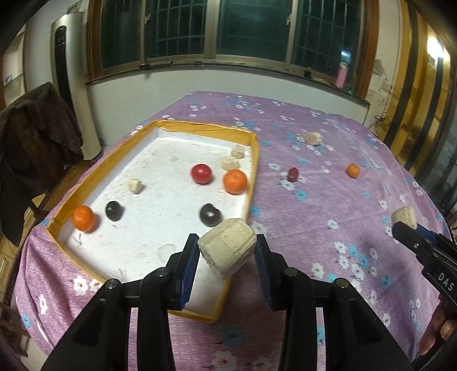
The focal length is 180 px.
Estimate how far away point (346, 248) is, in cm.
19.1
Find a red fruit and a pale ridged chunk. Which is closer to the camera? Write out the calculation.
Red fruit: pixel (201, 173), depth ≈ 24.4 cm
Pale ridged chunk: pixel (228, 250), depth ≈ 9.6 cm
Comparison: 9.6 < 24.4
Closer: pale ridged chunk
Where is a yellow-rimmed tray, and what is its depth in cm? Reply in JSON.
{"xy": [255, 148], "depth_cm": 28.0}
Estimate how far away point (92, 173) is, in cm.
20.2
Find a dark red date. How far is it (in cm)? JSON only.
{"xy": [293, 174], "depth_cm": 27.5}
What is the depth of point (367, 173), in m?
0.313
